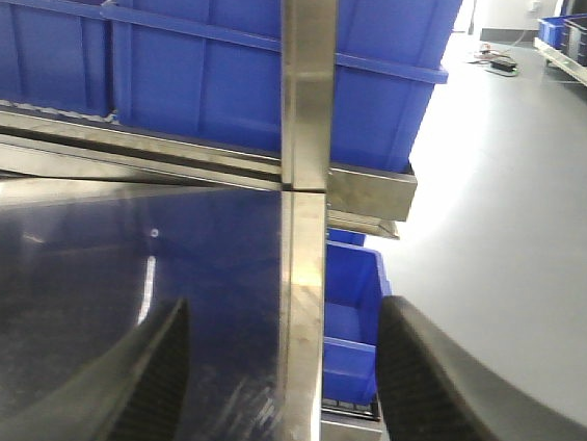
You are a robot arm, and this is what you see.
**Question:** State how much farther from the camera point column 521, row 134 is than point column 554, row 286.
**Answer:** about 1.13 metres

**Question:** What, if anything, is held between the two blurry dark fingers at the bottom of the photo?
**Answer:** Nothing visible

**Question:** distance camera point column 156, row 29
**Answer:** about 0.69 metres

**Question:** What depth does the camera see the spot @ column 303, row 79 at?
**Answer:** about 0.62 metres

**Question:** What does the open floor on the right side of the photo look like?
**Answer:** Plain, smooth and grey

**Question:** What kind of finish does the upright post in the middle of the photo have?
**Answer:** Shiny and metallic

